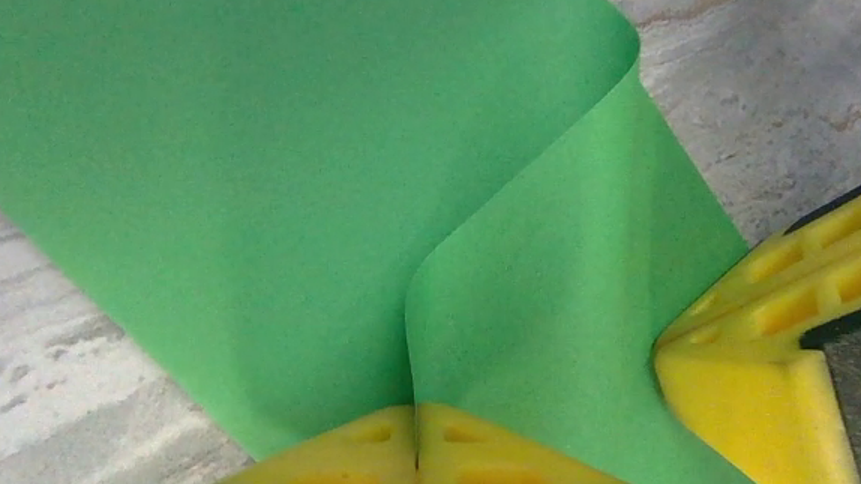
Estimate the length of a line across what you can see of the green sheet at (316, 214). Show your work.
Actual span ≈ 12.8 cm
Opposite edges: (6, 214), (722, 214)
Apparent span = 722 − 6 = 716 px
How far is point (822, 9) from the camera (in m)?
0.14
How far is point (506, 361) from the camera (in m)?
0.10
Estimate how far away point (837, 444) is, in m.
0.08
